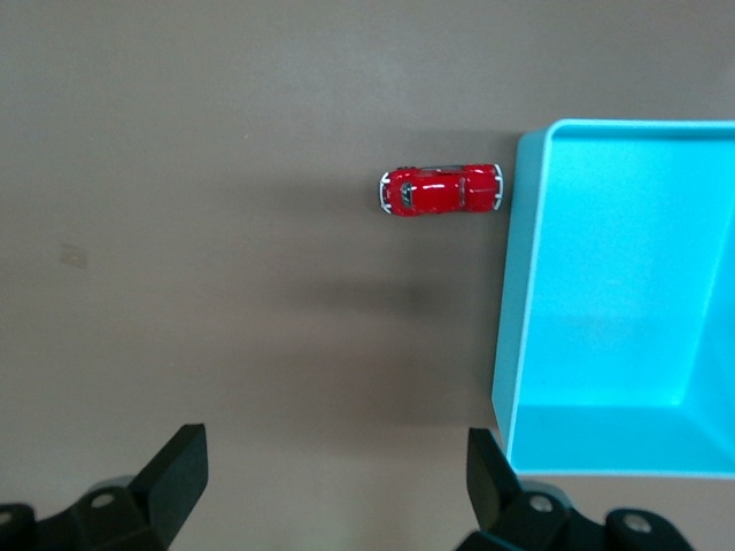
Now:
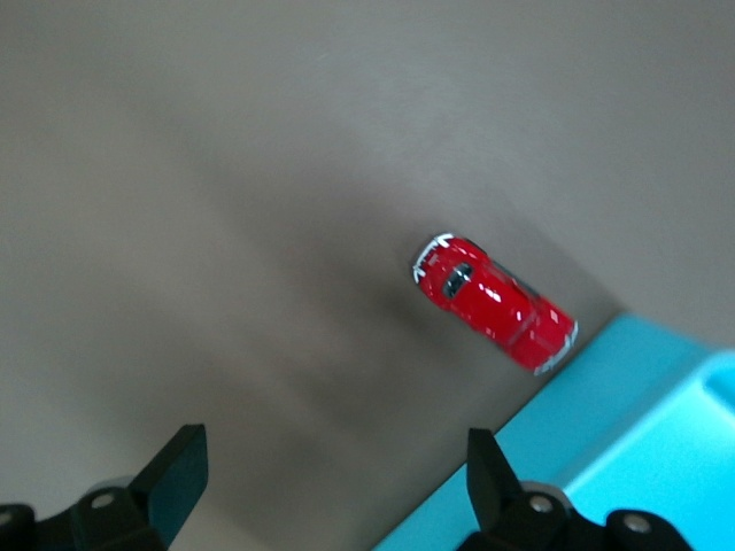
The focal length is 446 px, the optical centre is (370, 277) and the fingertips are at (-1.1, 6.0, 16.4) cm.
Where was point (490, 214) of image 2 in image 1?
[401, 143]
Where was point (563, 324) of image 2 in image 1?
[488, 171]
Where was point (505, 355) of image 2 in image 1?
[470, 212]
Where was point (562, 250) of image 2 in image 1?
[455, 131]
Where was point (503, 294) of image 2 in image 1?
[439, 181]
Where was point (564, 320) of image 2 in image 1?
[487, 168]
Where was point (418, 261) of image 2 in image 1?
[381, 201]
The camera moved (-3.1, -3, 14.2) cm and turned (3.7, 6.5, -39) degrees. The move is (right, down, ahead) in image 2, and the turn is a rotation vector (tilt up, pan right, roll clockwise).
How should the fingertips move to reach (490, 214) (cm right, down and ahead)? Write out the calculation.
Same point in image 1: (401, 143)
Lens distortion: small
Without the rotation = (401, 143) rotated by (-3.7, -6.5, 39) degrees = (420, 205)
Disparity in x = 420 - 490 = -70 px
Pixels from centre = 420 - 370 = 50 px
Depth = (focal length · move right - pixels from centre · move ahead) / disparity = (446 · (-3.1) - 50 · 14.2) / (-70) = (-1382.6 - 710) / (-70) = -2092.6 / (-70) = 29.9 cm
Right of the camera = (x - centre x) · depth / focal length = (490 - 370) · 29.9 / 446 = 8.0 cm
Down from the camera = (y - centre y) · depth / focal length = (214 - 277) · 29.9 / 446 = -4.2 cm
From the fingertips = (right, down, depth) - fingertips = (8.0, -4.2, 29.9) - (-1.1, 6.0, 16.4) = (9.1, -10.2, 13.5) cm
Between the fingers? no
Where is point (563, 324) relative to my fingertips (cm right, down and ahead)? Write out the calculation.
Same point in image 1: (488, 171)
Lens distortion: small
Without the rotation = (488, 171) rotated by (-3.7, -6.5, 39) degrees = (467, 279)
Disparity in x = 467 - 563 = -96 px
Pixels from centre = 467 - 370 = 97 px
Depth = (focal length · move right - pixels from centre · move ahead) / disparity = (446 · (-3.1) - 97 · 14.2) / (-96) = (-1382.6 - 1377.4) / (-96) = -2760 / (-96) = 28.8 cm
Right of the camera = (x - centre x) · depth / focal length = (563 - 370) · 28.8 / 446 = 12.5 cm
Down from the camera = (y - centre y) · depth / focal length = (324 - 277) · 28.8 / 446 = 3.0 cm
From the fingertips = (right, down, depth) - fingertips = (12.5, 3.0, 28.8) - (-1.1, 6.0, 16.4) = (13.6, -3.0, 12.4) cm
Between the fingers? no
